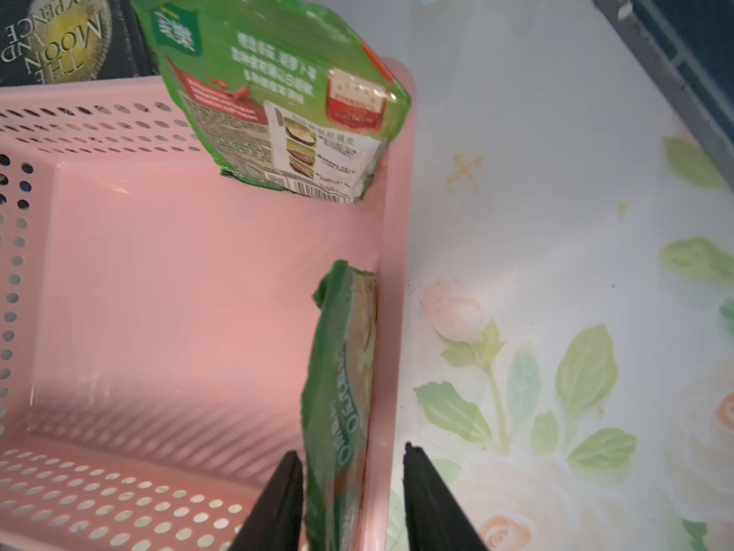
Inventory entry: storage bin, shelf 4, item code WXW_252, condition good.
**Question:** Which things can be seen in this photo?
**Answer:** A pink perforated basket, two green packets, part of a dark book, a floral-patterned surface, two dark gripper jaws and part of a dark object at the top right.

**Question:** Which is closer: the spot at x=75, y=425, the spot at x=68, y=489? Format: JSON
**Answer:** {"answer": "spot at x=68, y=489"}

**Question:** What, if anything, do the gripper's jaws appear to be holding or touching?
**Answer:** The jaws are on either side of a green packet and the basket's edge, but it isn't clear that they are gripping anything.

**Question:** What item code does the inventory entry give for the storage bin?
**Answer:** The item code is WXW_252.

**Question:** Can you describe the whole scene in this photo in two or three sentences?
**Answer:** A pink plastic basket with perforated sides sits on a pale surface printed with flowers and leaves. One green packet rests at the basket's upper right corner and another green packet stands along its right side, near the dark gripper jaws. Part of a dark book with a yellow moon on its cover shows at the top left.

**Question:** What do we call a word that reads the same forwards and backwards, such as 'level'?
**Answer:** A palindrome

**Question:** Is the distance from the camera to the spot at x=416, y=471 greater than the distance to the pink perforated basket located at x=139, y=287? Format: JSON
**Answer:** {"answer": false}

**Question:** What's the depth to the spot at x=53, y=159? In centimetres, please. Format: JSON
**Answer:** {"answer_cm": 25.9}

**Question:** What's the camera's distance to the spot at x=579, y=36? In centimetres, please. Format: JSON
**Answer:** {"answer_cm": 22.1}

